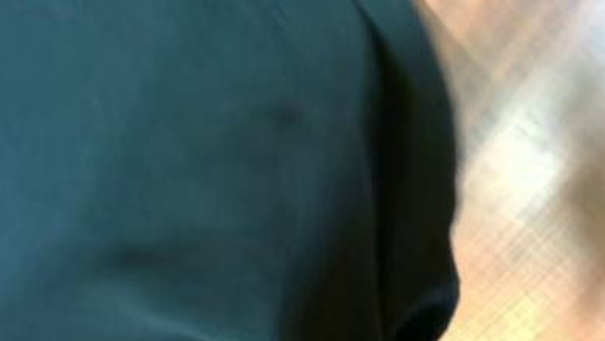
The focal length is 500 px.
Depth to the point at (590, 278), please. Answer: 18.4 cm.
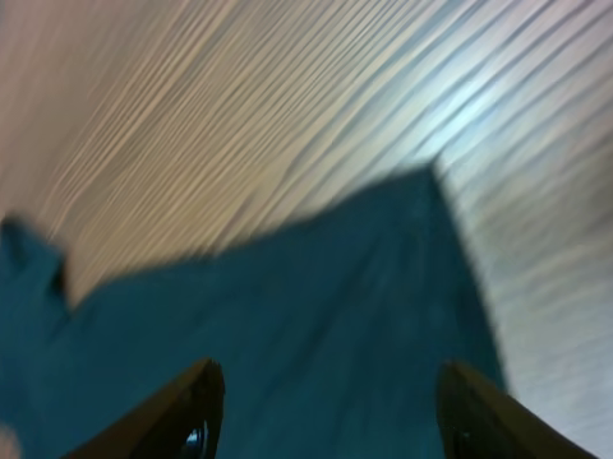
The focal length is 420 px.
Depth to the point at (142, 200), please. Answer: 29.8 cm.
